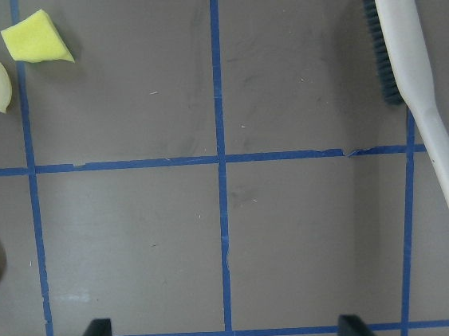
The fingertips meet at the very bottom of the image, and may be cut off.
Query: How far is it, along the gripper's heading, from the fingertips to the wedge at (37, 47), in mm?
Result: Approx. 297 mm.
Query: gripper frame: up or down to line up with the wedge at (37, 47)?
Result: Go up.
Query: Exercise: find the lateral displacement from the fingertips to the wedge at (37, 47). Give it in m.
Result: Maybe 0.202 m left.
